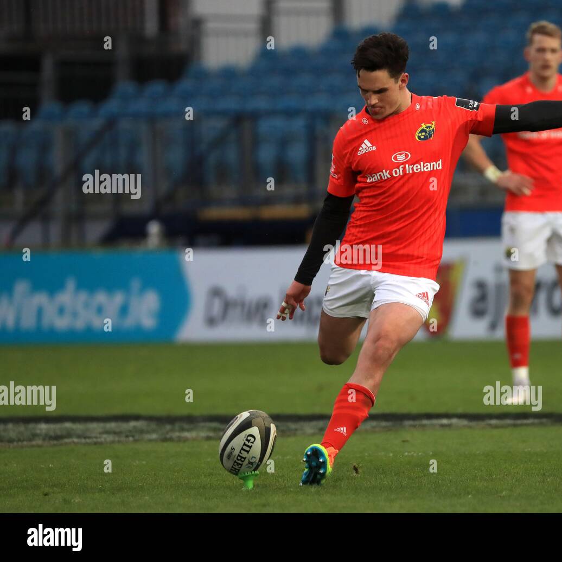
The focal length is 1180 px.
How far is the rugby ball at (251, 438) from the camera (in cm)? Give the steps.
Endpoints: (247, 410), (246, 475)
Real size ≈ 32.6 cm
Size in the image = √((247 - 246)² + (475 - 410)²) = 65 px
Depth = focal length × real size / size in the image = 1180 × 32.6 / 65 = 591.8 cm
